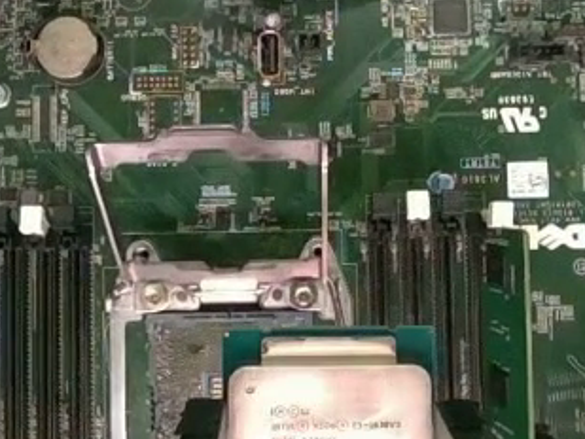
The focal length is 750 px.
<question>From the camera's viewpoint, is the spot at pixel [214, 434] closer in than the spot at pixel [250, 269]? True or false?</question>
<answer>true</answer>
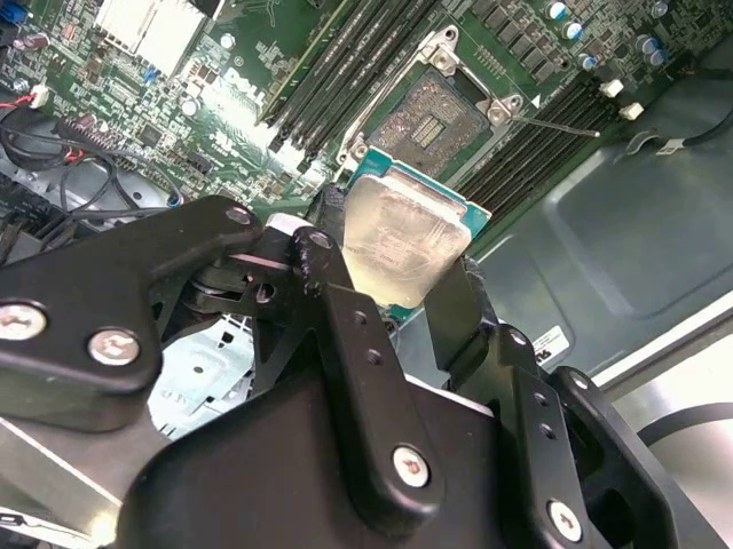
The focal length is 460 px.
<question>From the camera's viewpoint, is the spot at pixel [121, 278] closer in than the spot at pixel [75, 188]? True or false?</question>
<answer>true</answer>
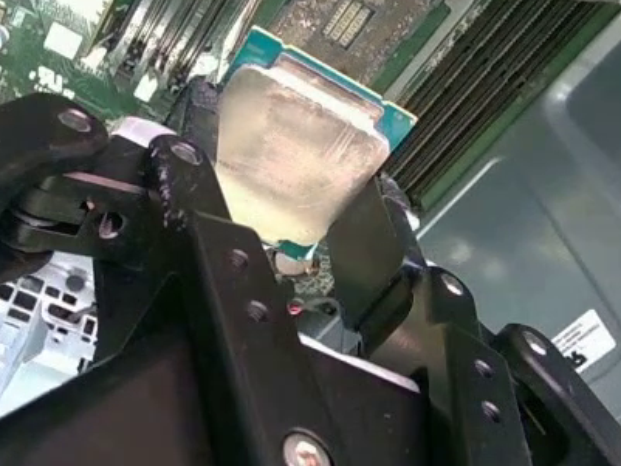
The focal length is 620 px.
<question>From the camera's viewpoint, is the spot at pixel [84, 268] closer in than the spot at pixel [369, 322]? True or false?</question>
<answer>false</answer>
